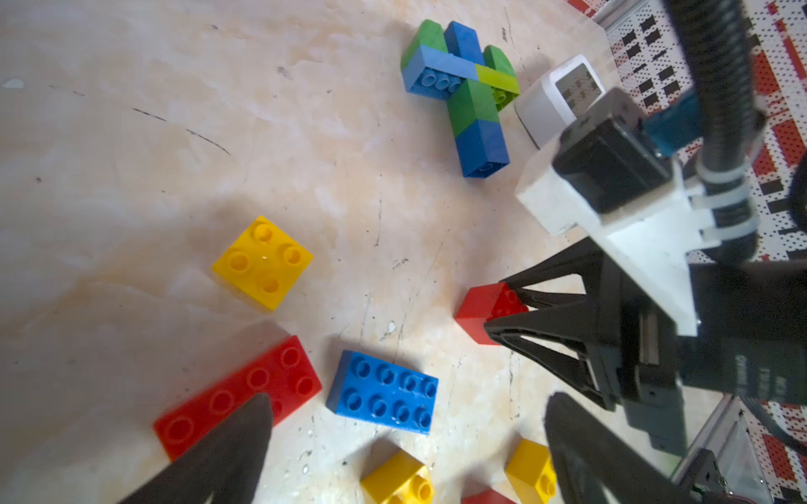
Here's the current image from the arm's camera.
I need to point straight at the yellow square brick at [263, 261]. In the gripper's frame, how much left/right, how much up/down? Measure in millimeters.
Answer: Move 67 millimeters left and 23 millimeters up.
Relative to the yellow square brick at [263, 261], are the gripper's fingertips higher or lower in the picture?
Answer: The gripper's fingertips are lower in the picture.
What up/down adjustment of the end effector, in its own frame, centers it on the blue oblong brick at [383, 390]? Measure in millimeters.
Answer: It's 58 millimeters down in the gripper's frame.
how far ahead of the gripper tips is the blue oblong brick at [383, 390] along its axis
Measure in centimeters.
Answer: Something like 5 centimeters.
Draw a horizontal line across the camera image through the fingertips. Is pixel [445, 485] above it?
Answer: No.
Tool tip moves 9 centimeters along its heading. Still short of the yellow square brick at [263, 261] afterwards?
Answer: No.
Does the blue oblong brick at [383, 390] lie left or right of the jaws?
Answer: Left, as far as I can tell.
